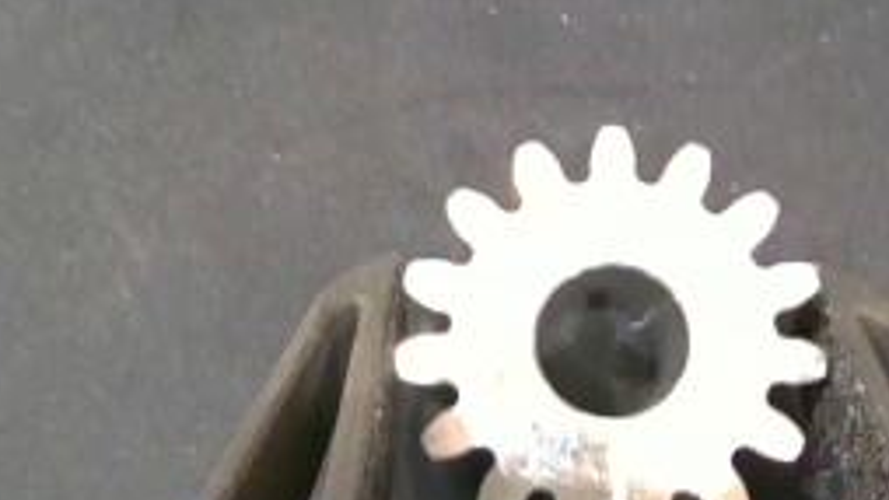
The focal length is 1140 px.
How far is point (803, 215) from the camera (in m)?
0.14
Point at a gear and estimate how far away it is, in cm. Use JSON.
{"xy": [610, 354], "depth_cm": 12.7}
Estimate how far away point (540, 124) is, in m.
0.14
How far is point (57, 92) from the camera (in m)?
0.14
